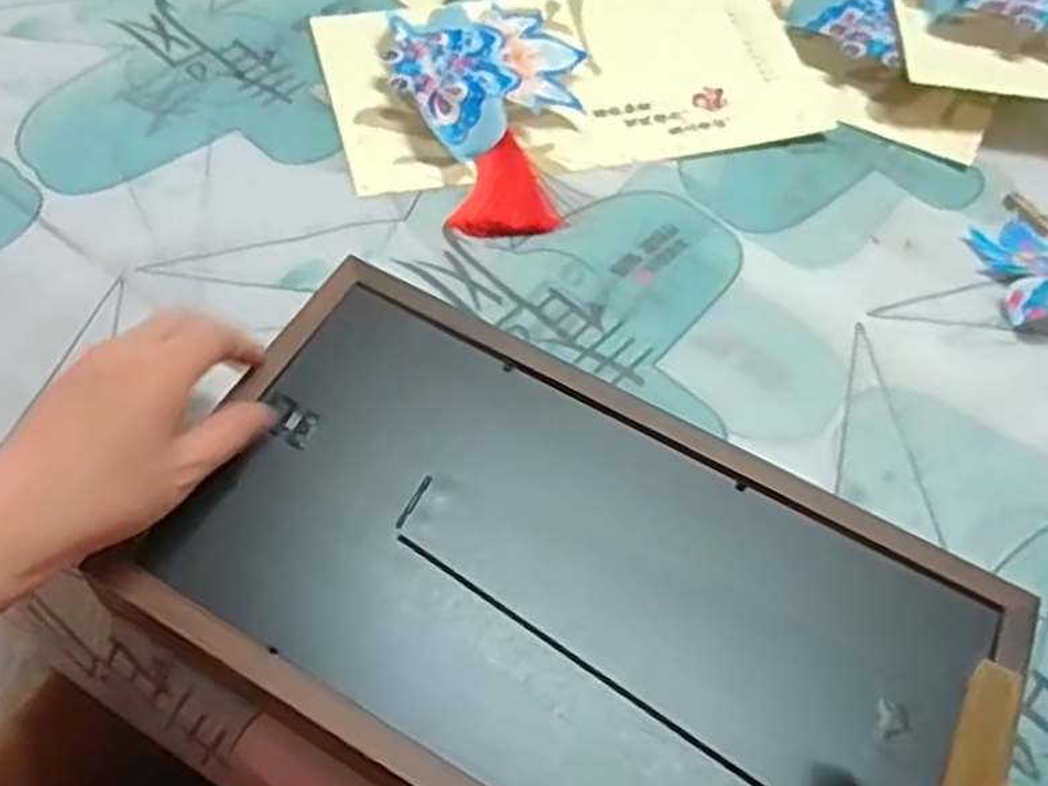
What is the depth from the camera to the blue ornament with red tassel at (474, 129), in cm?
57.9
